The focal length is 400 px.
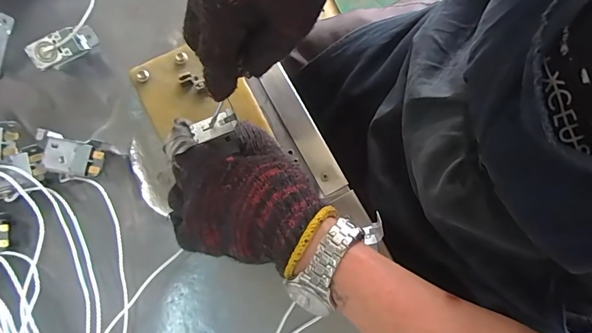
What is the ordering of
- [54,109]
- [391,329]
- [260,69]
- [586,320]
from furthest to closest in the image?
1. [54,109]
2. [586,320]
3. [260,69]
4. [391,329]

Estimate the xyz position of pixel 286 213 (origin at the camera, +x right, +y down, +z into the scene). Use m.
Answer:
(-0.007, 0.032, 0.277)

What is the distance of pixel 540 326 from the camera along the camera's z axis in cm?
35.1

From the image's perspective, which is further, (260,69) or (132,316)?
(132,316)

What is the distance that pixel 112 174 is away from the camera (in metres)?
0.395

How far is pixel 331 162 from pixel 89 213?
24.0 cm

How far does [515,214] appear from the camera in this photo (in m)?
0.285

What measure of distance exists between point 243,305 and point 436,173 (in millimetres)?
209

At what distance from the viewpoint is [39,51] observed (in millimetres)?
379

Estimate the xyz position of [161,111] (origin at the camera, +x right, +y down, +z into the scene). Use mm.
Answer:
(-128, -53, 386)

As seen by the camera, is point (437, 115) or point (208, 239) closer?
point (208, 239)

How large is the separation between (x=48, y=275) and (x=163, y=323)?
12.6 cm

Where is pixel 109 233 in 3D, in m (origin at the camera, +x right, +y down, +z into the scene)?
(-0.179, 0.064, 0.392)

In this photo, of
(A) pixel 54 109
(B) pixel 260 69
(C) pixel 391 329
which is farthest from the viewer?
(A) pixel 54 109

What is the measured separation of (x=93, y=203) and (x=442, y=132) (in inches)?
13.48

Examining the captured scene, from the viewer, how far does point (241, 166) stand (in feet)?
0.967

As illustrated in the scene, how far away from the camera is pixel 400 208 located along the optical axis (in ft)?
1.405

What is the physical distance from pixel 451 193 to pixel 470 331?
0.495 feet

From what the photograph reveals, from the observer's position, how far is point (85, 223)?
394 millimetres

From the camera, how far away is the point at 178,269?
36.9 centimetres

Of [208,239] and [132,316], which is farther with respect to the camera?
[132,316]

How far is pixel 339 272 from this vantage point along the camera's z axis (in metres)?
0.259

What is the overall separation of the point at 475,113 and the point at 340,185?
5.18 inches
